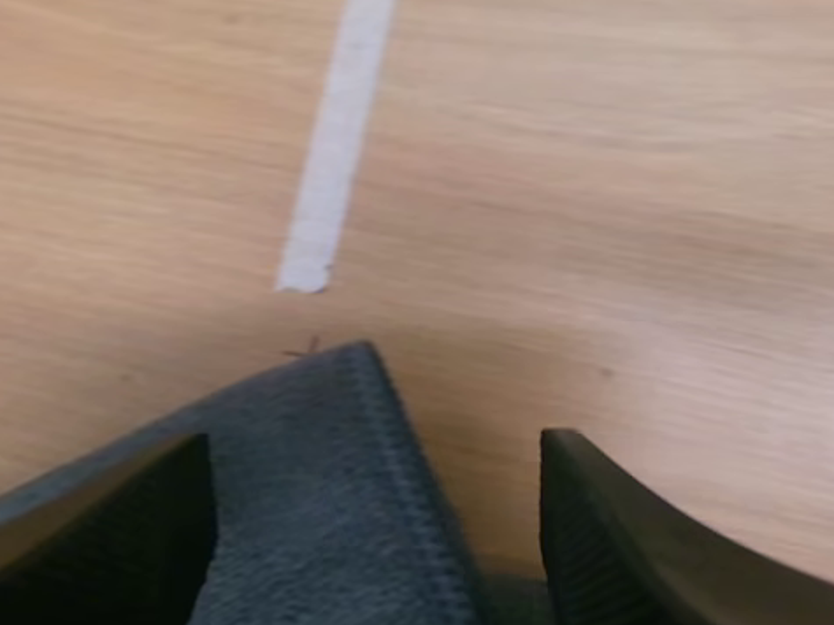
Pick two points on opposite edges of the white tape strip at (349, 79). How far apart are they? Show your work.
Physical size ≈ 1.2 cm
Opposite edges: (328, 75), (376, 86)
Apparent size = √((376 - 328)² + (86 - 75)²) = 49 px
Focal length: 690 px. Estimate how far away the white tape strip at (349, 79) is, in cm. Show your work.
Distance = focal length × physical size / apparent size = 690 × 1.2 / 49 = 16.9 cm
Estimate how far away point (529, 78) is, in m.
0.159
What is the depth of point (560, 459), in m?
0.104
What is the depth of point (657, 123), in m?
0.155
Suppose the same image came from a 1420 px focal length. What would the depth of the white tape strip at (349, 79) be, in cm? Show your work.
Distance = focal length × physical size / apparent size = 1420 × 1.2 / 49 = 34.8 cm
